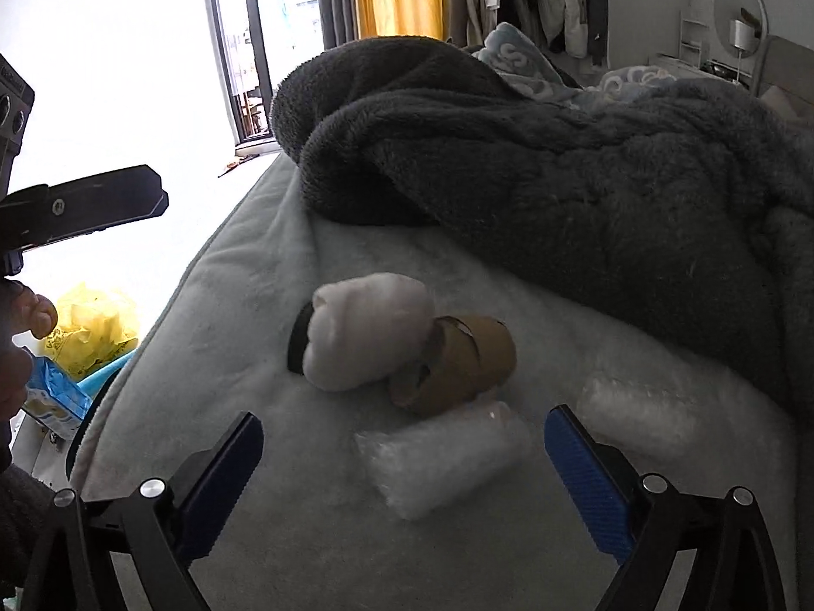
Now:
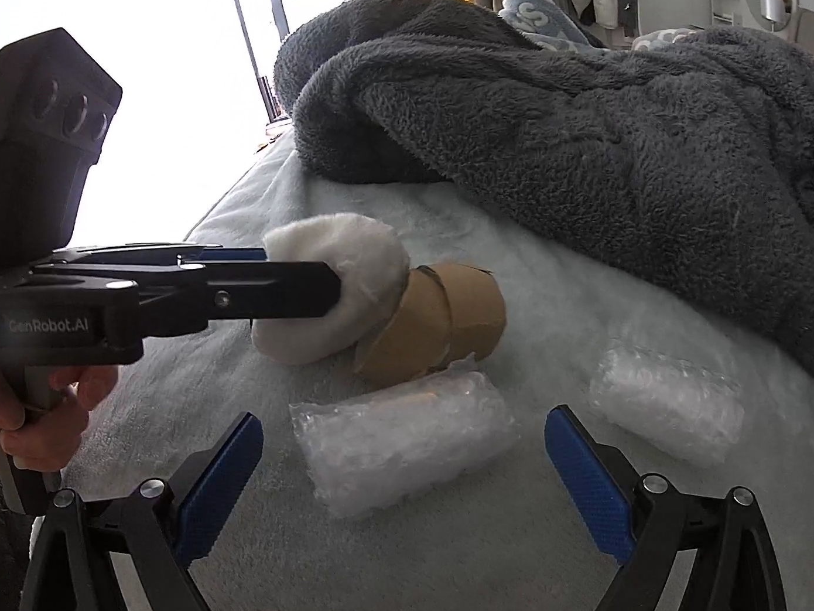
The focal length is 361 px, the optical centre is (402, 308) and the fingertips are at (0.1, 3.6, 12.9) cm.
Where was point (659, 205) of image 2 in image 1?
[629, 259]
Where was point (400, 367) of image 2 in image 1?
[440, 401]
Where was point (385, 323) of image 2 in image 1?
[420, 364]
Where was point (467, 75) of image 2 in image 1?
[470, 136]
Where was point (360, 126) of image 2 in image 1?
[367, 174]
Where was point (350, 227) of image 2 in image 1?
[396, 287]
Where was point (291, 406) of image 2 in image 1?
[357, 435]
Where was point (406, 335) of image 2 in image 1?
[447, 378]
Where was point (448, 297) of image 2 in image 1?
[478, 348]
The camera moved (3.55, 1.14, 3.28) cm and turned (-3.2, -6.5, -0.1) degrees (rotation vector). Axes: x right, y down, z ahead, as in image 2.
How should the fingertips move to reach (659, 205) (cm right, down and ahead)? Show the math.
Same point in image 1: (629, 259)
Lens distortion: too large to triangulate
Depth ~ 14.8 cm
Right of the camera ~ 13.5 cm
Down from the camera ~ -5.3 cm
From the fingertips = (right, down, depth) - fingertips = (13.5, -5.3, 14.8) - (0.1, 3.6, 12.9) = (13.4, -8.9, 1.9) cm
Is that point where the fingertips would close? no
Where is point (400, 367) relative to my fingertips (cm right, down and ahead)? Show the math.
Same point in image 1: (440, 401)
Lens distortion: small
With the camera's turn undone = (440, 401) rotated by (3.2, 6.5, 0.1) degrees = (481, 381)
Parallax in x = 481 - 400 = 81 px
Pixels from centre = 481 - 402 = 79 px
Depth = (focal length * move right - pixels from centre * move ahead) / parallax = (361 * 3.55 - 79 * 3.28) / 81 = (1281.55 - 259.12) / 81 = 1022.43 / 81 = 12.6 cm
Right of the camera = (x - centre x) * depth / focal length = (400 - 402) * 12.6 / 361 = -0.1 cm
Down from the camera = (y - centre y) * depth / focal length = (367 - 308) * 12.6 / 361 = 2.1 cm
From the fingertips = (right, down, depth) - fingertips = (-0.1, 2.1, 12.6) - (0.1, 3.6, 12.9) = (-0.2, -1.5, -0.3) cm
Is that point where the fingertips would close? maybe
